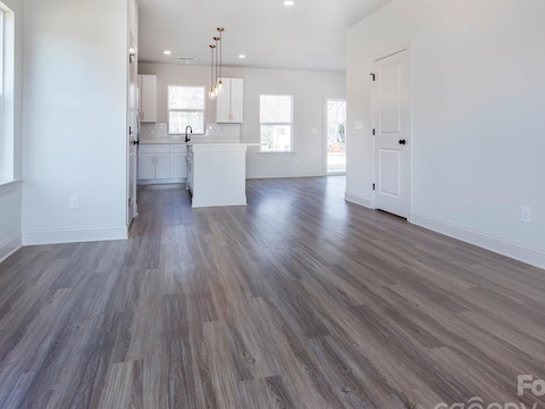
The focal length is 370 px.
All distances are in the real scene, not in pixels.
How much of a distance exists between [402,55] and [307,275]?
3244mm

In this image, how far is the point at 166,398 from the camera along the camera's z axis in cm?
142

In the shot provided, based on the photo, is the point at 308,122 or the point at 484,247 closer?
the point at 484,247

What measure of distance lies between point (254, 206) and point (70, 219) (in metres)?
2.67

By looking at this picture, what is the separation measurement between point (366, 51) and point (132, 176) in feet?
12.1

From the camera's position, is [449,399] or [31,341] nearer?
[449,399]

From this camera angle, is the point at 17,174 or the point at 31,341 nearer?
the point at 31,341

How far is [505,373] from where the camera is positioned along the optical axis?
5.21 ft

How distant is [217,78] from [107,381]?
8380mm

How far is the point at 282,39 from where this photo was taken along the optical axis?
261 inches

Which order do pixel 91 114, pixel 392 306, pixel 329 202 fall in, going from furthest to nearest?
pixel 329 202, pixel 91 114, pixel 392 306

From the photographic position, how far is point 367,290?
250 cm

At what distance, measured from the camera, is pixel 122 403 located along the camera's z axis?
138cm

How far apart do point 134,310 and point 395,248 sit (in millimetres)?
2365

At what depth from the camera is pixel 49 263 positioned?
9.99 feet

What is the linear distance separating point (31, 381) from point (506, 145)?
3.65m

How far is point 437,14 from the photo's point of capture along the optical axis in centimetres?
397

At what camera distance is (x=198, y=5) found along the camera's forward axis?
4933 mm

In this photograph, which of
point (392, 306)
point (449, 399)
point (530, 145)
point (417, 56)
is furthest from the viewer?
point (417, 56)

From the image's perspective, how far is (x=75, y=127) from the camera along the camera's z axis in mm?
3574

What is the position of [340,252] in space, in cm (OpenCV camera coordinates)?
(60, 43, 336)

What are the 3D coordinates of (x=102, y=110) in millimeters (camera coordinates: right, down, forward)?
(-1654, -914, 3635)

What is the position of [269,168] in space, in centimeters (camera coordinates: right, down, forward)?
(-7, -93, 966)
